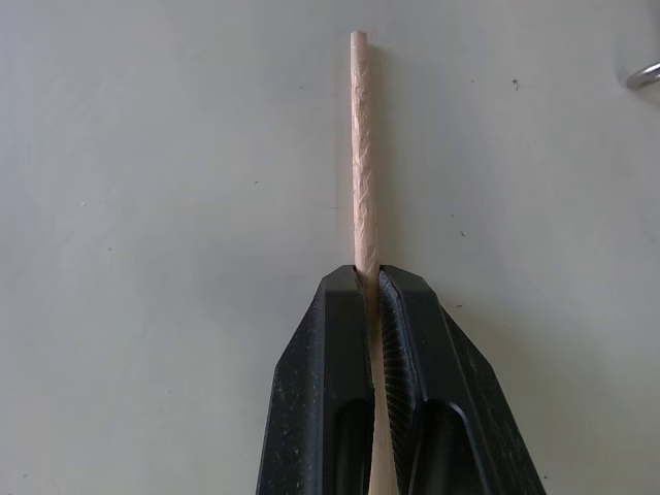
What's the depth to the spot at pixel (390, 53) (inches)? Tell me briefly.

Measured from the camera, the spot at pixel (390, 53) is 4.6 inches away.

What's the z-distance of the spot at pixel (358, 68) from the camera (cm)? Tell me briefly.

Measured from the camera, the spot at pixel (358, 68) is 11.0 centimeters away.

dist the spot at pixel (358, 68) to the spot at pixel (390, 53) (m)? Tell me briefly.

distance from the spot at pixel (358, 68) to the spot at pixel (390, 53) is roughly 0.013 meters

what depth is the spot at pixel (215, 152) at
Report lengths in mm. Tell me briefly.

The camera is separated from the spot at pixel (215, 152) by 110 millimeters.

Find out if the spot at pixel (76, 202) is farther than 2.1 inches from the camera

Yes.

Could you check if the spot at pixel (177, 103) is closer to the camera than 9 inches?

Yes.

